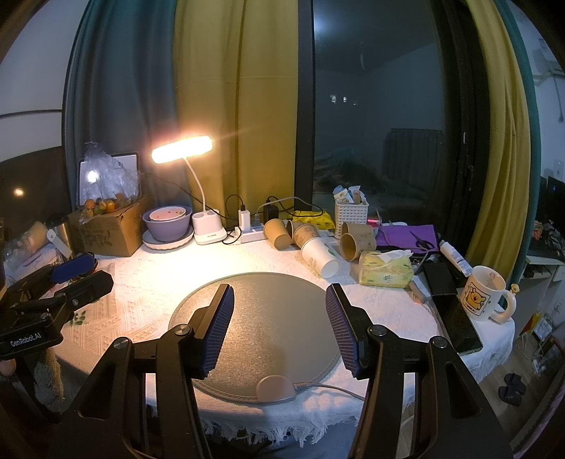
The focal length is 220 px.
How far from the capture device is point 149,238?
1.963ft

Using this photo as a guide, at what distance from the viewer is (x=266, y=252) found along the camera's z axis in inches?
23.72

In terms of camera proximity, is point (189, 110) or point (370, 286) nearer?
point (370, 286)

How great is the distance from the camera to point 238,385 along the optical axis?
0.24 meters

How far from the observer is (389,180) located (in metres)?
0.85

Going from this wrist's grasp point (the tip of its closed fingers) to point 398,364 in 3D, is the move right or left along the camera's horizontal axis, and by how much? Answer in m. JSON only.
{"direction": "right", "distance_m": 0.039}

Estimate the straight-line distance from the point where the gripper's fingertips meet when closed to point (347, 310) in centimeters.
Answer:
4.9

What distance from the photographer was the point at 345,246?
571mm

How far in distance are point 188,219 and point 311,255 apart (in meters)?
0.39

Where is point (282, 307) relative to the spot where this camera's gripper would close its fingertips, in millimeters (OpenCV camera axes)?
(5, 106, 263)

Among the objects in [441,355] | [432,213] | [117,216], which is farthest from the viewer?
[432,213]

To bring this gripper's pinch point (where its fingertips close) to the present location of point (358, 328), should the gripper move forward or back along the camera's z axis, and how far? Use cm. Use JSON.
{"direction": "back", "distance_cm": 5.0}

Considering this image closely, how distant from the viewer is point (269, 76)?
19.76 inches

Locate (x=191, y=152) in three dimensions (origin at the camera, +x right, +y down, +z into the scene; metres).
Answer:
(-0.217, -0.196, 0.482)

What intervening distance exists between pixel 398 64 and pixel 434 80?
277 mm

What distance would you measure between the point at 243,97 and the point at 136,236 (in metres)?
0.53

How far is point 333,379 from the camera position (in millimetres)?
244

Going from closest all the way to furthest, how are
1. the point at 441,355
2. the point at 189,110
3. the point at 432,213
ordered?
1. the point at 441,355
2. the point at 189,110
3. the point at 432,213

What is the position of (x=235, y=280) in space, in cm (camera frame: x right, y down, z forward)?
(-9.8, 11.0, 47.2)

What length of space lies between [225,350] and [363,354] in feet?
0.95

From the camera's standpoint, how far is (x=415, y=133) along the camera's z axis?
2.599ft

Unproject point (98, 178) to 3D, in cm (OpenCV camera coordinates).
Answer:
(-57.1, -16.7, 49.3)

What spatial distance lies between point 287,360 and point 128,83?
88.4cm

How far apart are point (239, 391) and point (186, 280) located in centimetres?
30.3

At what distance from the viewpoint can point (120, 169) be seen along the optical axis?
21.34 inches

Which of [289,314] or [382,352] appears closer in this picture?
[382,352]

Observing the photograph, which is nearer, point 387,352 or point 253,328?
point 387,352
